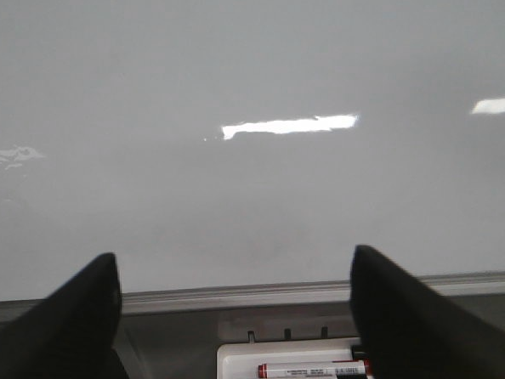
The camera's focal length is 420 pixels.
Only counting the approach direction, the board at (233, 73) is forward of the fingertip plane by 24.6 centimeters.
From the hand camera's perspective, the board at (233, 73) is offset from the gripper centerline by 2.2 centimeters up.
